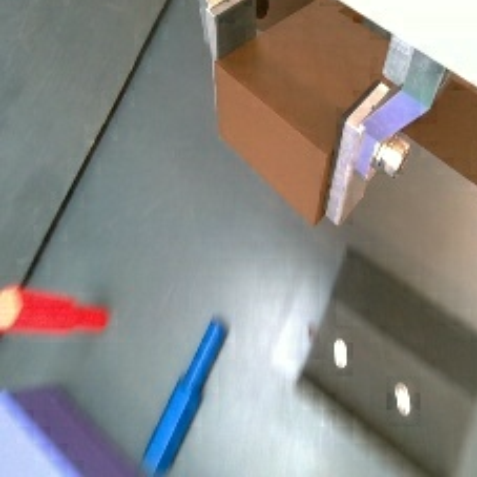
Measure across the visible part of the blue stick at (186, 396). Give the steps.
Actual span ≈ 2.3 cm
Edge pixels: (174, 391), (200, 403)
Span in pixels = √((200 − 174)² + (403 − 391)²) = 29 px
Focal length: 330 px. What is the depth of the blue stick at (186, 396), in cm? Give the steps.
Distance from the camera = focal length × actual span / span in pixels = 330 × 2.3 / 29 = 26.2 cm
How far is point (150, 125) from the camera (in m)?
0.351
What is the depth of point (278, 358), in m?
0.278
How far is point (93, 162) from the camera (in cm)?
35.4
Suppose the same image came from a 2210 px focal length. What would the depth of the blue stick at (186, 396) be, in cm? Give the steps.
Distance from the camera = focal length × actual span / span in pixels = 2210 × 2.3 / 29 = 175.3 cm
